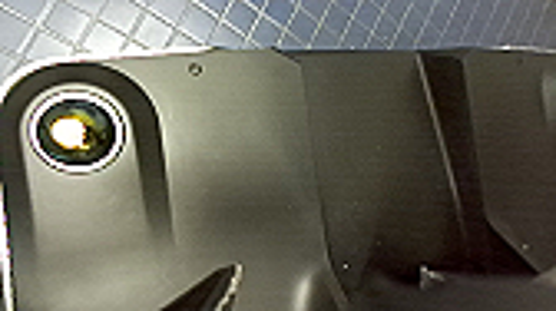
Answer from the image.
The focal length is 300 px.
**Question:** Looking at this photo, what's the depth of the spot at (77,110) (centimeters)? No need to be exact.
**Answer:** 19 cm

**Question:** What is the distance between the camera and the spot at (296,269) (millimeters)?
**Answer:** 247 mm

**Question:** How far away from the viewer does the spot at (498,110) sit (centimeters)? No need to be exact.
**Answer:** 33 cm

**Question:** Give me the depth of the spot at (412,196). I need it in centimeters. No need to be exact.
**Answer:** 33 cm

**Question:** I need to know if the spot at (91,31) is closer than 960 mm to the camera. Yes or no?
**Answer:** yes

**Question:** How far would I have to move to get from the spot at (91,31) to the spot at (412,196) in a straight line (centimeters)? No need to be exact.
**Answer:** 50 cm

